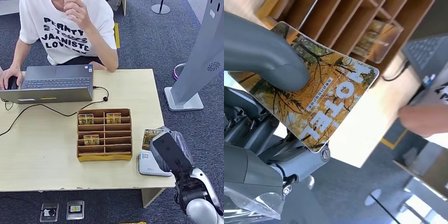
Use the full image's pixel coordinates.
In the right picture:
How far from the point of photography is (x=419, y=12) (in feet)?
0.942

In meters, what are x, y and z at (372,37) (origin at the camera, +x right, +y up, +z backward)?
(0.047, 0.099, -0.278)

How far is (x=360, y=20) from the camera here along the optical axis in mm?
271

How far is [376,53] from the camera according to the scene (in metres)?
0.279

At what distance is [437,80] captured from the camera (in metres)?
0.688

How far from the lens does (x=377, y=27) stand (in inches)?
10.85

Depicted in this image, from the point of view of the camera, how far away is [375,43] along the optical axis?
0.903 feet

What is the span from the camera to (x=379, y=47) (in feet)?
0.902

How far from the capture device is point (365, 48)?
0.280 m

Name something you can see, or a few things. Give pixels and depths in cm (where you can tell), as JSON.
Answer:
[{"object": "card", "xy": [318, 93]}, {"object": "organizer", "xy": [341, 23], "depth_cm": 25.9}]
